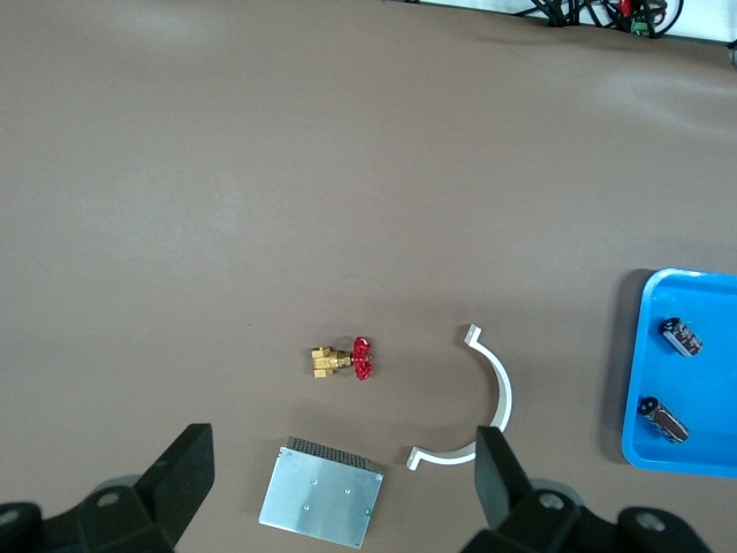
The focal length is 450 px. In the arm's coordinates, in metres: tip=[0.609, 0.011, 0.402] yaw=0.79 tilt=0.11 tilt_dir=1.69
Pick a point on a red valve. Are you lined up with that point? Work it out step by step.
Red valve: pixel (362, 346)
Going straight down, the gripper lands at: (342, 330)
Offset right in the image ≈ 0.022 m
Offset up in the image ≈ -0.015 m
Image right, in the arm's axes = (cos(yaw), sin(yaw)) = (cos(0.79), sin(0.79)) = (0.704, 0.710)
Image up, in the arm's axes = (-sin(yaw), cos(yaw)) = (-0.710, 0.704)
Move = offset right * image right + offset up * image up = 0.022 * (0.704, 0.710) + (-0.015) * (-0.710, 0.704) = (0.026, 0.005) m
Goal = tip + move = (0.609, 0.011) + (0.026, 0.005) = (0.635, 0.016) m
Length of the move = sqrt(0.026^2 + 0.005^2) = 0.026 m
Lined up (within 0.02 m)? 0.026 >= 0.02, so no
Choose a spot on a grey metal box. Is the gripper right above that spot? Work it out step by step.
Grey metal box: pixel (324, 489)
Going straight down, the gripper lands at: (342, 330)
Offset right in the image ≈ -0.027 m
Offset up in the image ≈ -0.187 m
Image right, in the arm's axes = (cos(yaw), sin(yaw)) = (cos(0.79), sin(0.79)) = (0.704, 0.710)
Image up, in the arm's axes = (-sin(yaw), cos(yaw)) = (-0.710, 0.704)
Move = offset right * image right + offset up * image up = -0.027 * (0.704, 0.710) + (-0.187) * (-0.710, 0.704) = (0.114, -0.151) m
Goal = tip + move = (0.609, 0.011) + (0.114, -0.151) = (0.723, -0.140) m
Length of the move = sqrt(0.114^2 + (-0.151)^2) = 0.189 m
Lined up (within 0.02 m)? 0.189 >= 0.02, so no
